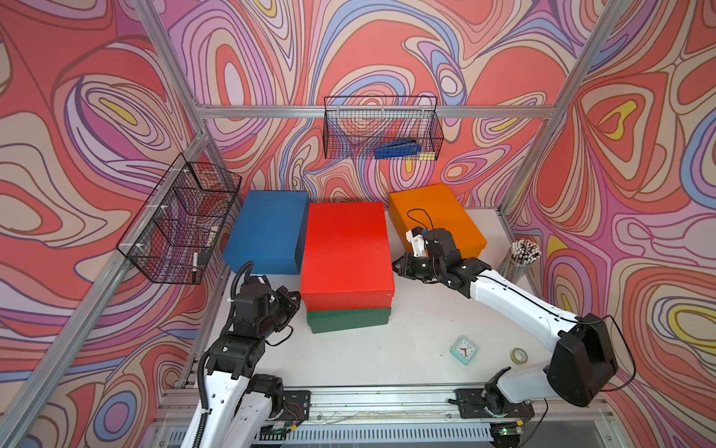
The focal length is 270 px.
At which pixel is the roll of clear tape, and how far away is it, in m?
(519, 356), 0.836 m
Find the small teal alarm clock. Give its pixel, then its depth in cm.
(462, 350), 82.4 cm
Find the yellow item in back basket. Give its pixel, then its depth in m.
(423, 156), 0.857 m
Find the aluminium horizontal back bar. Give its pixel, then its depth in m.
(540, 112), 0.917 m
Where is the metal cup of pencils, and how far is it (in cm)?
(523, 252), 85.5 cm
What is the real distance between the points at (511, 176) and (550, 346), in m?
0.88
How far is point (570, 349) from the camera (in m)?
0.41
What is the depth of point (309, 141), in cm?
101.3
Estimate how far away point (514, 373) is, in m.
0.62
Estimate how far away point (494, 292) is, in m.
0.53
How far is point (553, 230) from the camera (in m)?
0.94
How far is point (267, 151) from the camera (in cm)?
104.3
